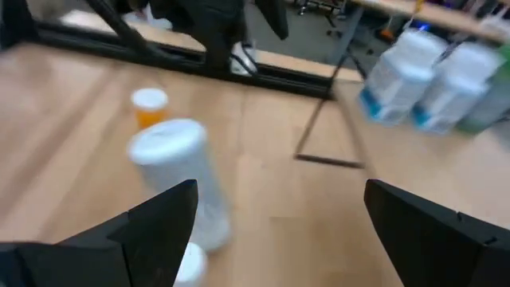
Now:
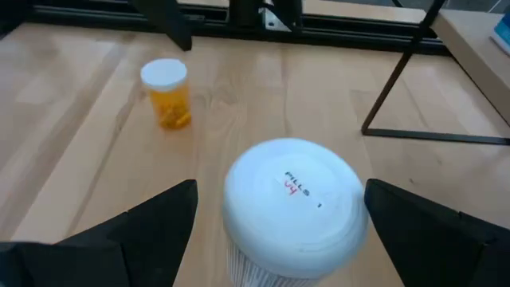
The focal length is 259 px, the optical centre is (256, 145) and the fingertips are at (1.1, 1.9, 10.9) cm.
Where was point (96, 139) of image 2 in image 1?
[85, 144]
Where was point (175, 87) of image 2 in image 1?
[157, 109]
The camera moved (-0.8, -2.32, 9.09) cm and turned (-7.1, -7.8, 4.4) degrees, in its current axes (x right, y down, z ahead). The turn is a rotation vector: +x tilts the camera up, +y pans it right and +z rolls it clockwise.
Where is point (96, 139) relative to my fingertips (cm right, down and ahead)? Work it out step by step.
Same point in image 1: (85, 144)
Lens distortion: small
Corrected for the turn = (85, 144) rotated by (7.1, 7.8, -4.4) degrees = (130, 124)
Disparity in x = 130 - 96 = 34 px
Pixels from centre = 130 - 256 = -126 px
Depth = (focal length × move right - pixels from centre × move ahead) / disparity = (259 × (-0.8) - (-126) × 9.09) / 34 = (-207.2 - (-1145.34)) / 34 = 938.14 / 34 = 27.6 cm
Right of the camera = (x - centre x) × depth / focal length = (96 - 256) × 27.6 / 259 = -17.1 cm
Down from the camera = (y - centre y) × depth / focal length = (139 - 145) × 27.6 / 259 = -0.6 cm
From the fingertips = (right, down, depth) - fingertips = (-17.1, -0.6, 27.6) - (1.1, 1.9, 10.9) = (-18.2, -2.5, 16.7) cm
Between the fingers? no
